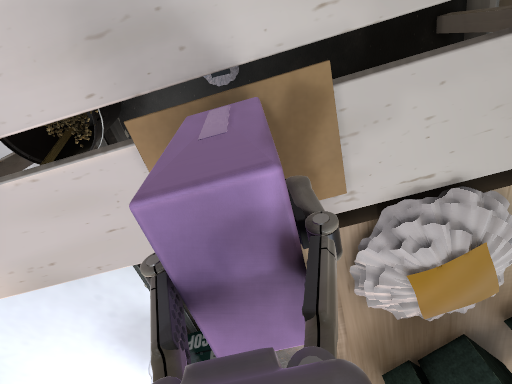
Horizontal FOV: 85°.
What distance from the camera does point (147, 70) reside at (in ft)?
0.572

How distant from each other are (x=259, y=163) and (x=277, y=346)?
0.079 metres

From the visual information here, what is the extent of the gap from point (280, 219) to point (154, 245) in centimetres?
3.9

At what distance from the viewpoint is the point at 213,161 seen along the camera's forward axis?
8.7cm

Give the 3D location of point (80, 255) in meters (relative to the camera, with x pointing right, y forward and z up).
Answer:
(-0.152, 0.241, -0.055)

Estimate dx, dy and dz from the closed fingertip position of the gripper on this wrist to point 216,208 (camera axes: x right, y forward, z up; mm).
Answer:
(-5, -49, 8)

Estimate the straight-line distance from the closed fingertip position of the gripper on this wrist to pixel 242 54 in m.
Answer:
0.107

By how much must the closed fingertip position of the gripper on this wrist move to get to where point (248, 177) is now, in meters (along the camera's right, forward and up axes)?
(0.005, -0.053, 0.017)

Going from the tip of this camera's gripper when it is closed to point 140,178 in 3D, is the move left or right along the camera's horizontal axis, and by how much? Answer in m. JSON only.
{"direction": "left", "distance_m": 0.080}

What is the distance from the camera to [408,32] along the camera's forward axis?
842 mm

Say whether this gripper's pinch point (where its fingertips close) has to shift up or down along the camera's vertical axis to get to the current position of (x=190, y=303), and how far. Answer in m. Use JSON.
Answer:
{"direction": "down", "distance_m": 0.026}

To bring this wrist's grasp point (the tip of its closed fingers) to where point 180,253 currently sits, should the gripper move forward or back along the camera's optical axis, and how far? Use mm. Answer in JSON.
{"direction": "back", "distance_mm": 42}

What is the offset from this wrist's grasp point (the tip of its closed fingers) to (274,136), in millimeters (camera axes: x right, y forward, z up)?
(20, 67, 52)

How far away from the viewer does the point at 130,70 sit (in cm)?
17.4

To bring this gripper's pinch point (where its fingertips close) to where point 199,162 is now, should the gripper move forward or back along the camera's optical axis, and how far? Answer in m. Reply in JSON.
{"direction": "back", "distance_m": 0.039}

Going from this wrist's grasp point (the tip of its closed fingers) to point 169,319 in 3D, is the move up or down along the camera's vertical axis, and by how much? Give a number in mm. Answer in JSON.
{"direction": "down", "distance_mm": 24}

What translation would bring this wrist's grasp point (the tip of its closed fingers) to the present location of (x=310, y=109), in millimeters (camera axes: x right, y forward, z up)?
(44, 60, 69)

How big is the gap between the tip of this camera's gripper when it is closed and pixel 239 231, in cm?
4.5

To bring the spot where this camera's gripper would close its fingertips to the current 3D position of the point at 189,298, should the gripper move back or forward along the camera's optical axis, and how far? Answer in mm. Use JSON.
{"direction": "back", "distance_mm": 32}

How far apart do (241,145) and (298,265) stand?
0.044m
